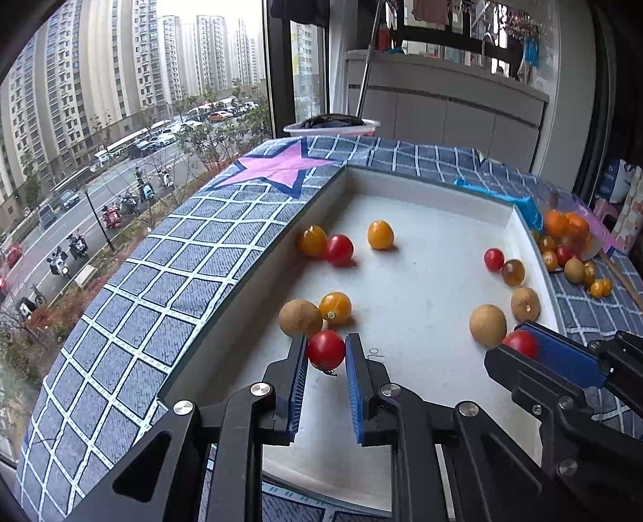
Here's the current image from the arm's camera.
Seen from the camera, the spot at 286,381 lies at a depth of 8cm.
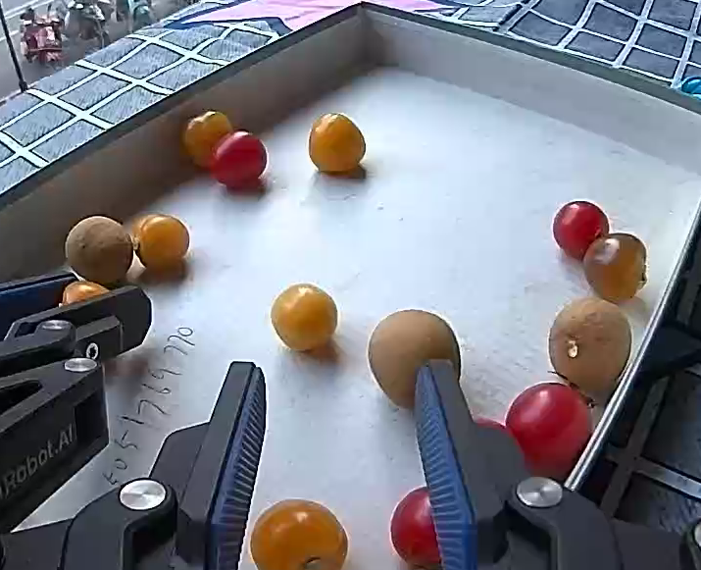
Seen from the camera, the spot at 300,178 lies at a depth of 25cm.
